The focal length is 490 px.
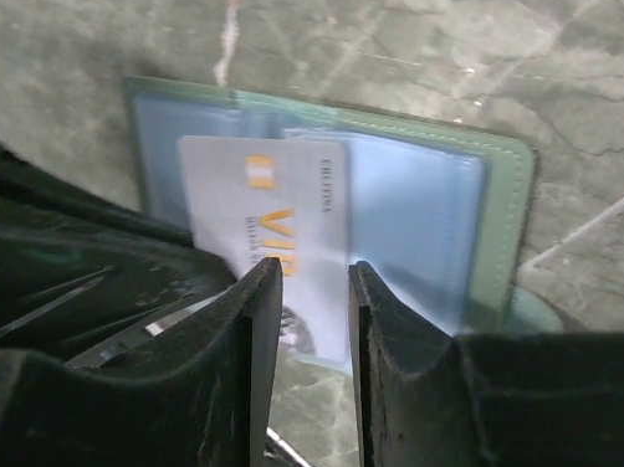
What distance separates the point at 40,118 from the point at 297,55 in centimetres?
19.4

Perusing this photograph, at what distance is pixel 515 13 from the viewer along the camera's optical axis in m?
0.108

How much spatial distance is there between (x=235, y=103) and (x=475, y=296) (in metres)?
0.104

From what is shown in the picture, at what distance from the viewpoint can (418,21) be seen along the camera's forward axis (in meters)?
0.123

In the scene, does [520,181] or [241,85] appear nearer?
[520,181]

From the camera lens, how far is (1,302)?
159 mm

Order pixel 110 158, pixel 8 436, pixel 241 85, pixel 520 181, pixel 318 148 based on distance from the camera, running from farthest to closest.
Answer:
pixel 110 158 → pixel 241 85 → pixel 318 148 → pixel 520 181 → pixel 8 436

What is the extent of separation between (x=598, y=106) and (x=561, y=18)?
0.070ft

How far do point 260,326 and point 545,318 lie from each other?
3.06 inches

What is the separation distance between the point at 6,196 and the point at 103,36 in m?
0.091

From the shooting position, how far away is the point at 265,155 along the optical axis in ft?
0.515

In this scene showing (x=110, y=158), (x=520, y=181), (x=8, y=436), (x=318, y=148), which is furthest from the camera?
(x=110, y=158)

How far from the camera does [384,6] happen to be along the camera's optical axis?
0.127m

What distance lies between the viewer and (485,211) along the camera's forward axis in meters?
0.130

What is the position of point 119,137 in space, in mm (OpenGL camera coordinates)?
(-91, 46, -232)

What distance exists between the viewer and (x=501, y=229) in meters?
0.128

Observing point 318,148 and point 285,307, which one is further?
point 285,307

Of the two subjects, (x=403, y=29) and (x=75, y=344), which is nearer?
(x=403, y=29)

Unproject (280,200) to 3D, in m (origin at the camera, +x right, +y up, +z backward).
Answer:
(-0.010, 0.011, -0.161)

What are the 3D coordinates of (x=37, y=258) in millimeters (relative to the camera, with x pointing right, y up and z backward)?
(-86, -8, -156)

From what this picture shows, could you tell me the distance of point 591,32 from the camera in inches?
3.96

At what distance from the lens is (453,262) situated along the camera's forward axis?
0.455 feet
